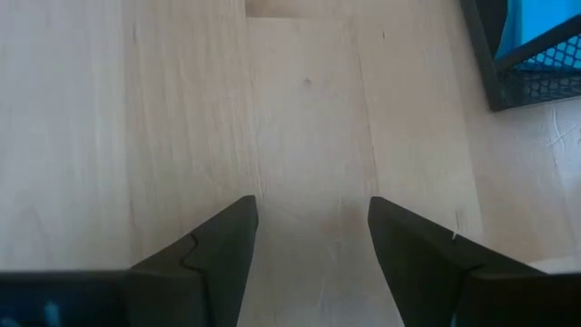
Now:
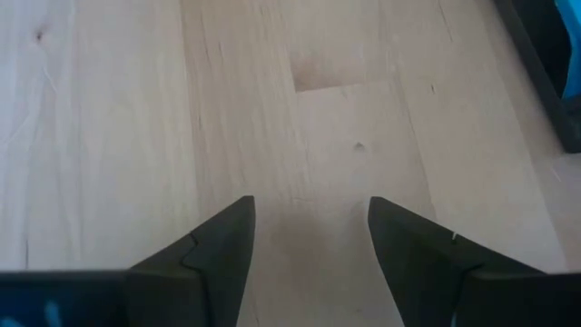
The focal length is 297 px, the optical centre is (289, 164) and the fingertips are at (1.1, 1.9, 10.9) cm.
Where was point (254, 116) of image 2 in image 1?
[198, 36]
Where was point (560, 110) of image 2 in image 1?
[491, 70]
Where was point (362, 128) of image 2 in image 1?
[313, 64]
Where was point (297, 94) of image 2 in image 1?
[247, 19]
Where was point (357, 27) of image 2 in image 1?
out of view
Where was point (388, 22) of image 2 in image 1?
out of view
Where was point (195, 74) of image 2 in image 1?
out of view
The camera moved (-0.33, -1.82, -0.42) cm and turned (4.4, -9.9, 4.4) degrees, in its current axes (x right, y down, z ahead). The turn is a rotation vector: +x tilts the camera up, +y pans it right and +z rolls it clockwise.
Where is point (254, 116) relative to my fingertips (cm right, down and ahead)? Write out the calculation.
Same point in image 1: (198, 36)
Lens distortion: small
Without the rotation = (198, 36) rotated by (-4.4, 9.9, -4.4) degrees = (246, 71)
Shift in y = 71 - 116 = -45 px
Pixels from centre = 71 - 164 = -93 px
Depth = (focal length * move down - pixels from centre * move ahead) / shift = (297 * (-1.82) - (-93) * (-0.42)) / (-45) = (-540.54 - 39.06) / (-45) = -579.6 / (-45) = 12.9 cm
Right of the camera = (x - centre x) * depth / focal length = (254 - 289) * 12.9 / 297 = -1.5 cm
Down from the camera = (y - centre y) * depth / focal length = (116 - 164) * 12.9 / 297 = -2.1 cm
From the fingertips = (right, down, depth) - fingertips = (-1.5, -2.1, 12.9) - (1.1, 1.9, 10.9) = (-2.6, -4.0, 2.0) cm
Would the fingertips close on that exact spot? no
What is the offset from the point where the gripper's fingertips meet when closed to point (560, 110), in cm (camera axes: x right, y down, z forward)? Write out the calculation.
Same point in image 1: (491, 70)
Lens distortion: small
Without the rotation = (491, 70) rotated by (-4.4, 9.9, -4.4) degrees = (562, 64)
Shift in y = 64 - 110 = -46 px
Pixels from centre = 64 - 164 = -100 px
Depth = (focal length * move down - pixels from centre * move ahead) / shift = (297 * (-1.82) - (-100) * (-0.42)) / (-46) = (-540.54 - 42) / (-46) = -582.54 / (-46) = 12.7 cm
Right of the camera: about 11.8 cm
Down from the camera: about -2.3 cm
From the fingertips = (right, down, depth) - fingertips = (11.8, -2.3, 12.7) - (1.1, 1.9, 10.9) = (10.7, -4.2, 1.8) cm
Would the fingertips close on that exact spot? no
